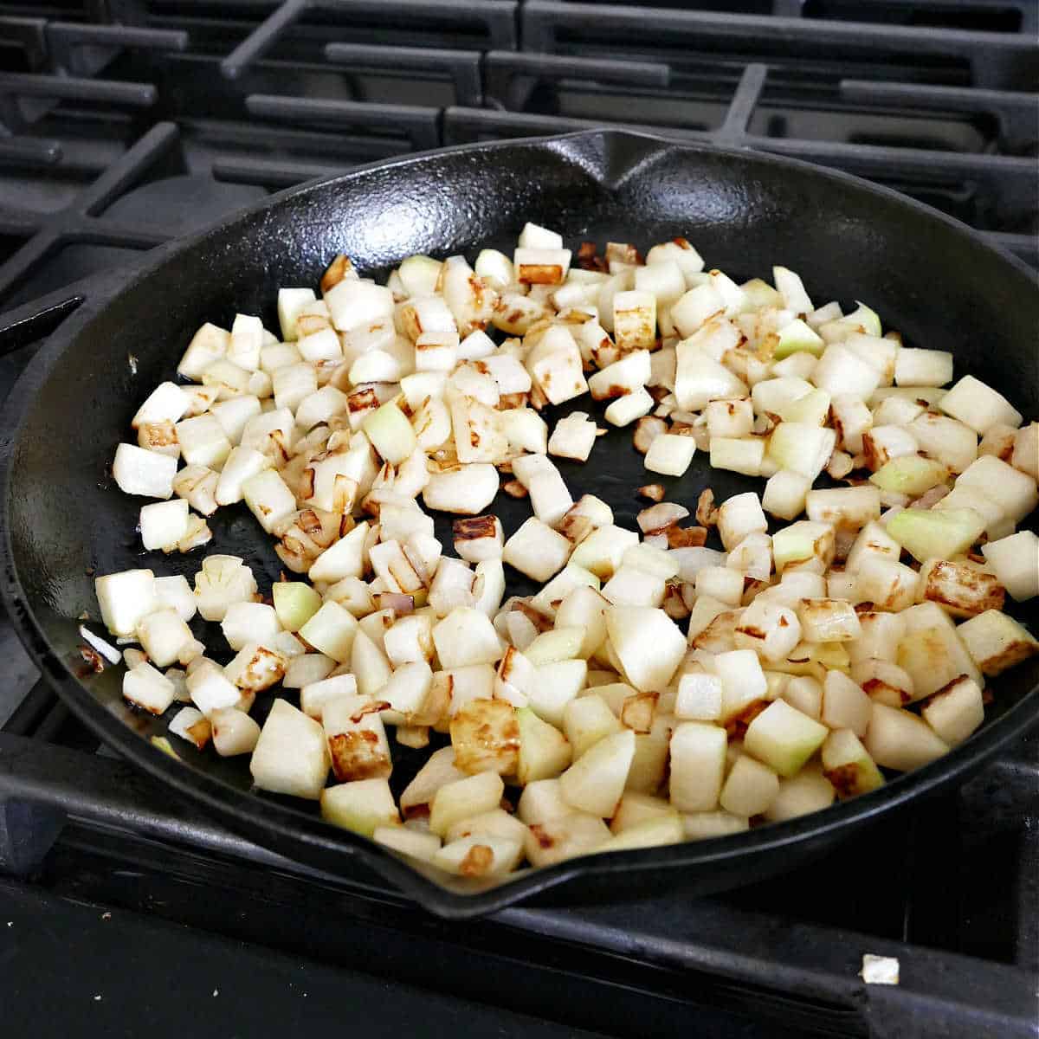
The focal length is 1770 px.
Seen from the camera, the kohlrabi cube at (290,753) lies at a depth of 41.2 centimeters.
In reality, the kohlrabi cube at (290,753) is 1.8 centimeters wide.
